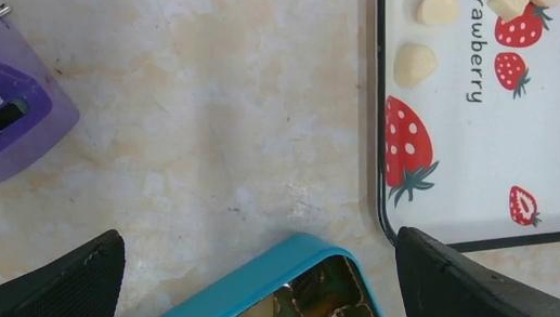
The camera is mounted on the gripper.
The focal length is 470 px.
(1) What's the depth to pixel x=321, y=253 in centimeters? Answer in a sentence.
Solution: The range from the camera to pixel x=321, y=253 is 30.3 centimetres.
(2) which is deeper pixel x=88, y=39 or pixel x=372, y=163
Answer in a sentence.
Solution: Between pixel x=88, y=39 and pixel x=372, y=163, the one lying at greater depth is pixel x=372, y=163.
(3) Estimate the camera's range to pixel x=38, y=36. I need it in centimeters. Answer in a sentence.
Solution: Pixel x=38, y=36 is at a depth of 29.1 centimetres.
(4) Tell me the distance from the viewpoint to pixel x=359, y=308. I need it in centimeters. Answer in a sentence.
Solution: Pixel x=359, y=308 is at a depth of 32.8 centimetres.
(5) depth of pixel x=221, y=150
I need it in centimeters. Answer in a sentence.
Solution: Relative to the camera, pixel x=221, y=150 sits at a depth of 33.4 centimetres.
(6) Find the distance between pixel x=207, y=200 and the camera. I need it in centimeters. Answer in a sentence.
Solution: Pixel x=207, y=200 appears at a camera distance of 33.1 centimetres.
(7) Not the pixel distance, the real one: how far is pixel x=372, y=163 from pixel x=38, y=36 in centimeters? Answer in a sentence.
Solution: From pixel x=372, y=163 to pixel x=38, y=36 it is 25.5 centimetres.
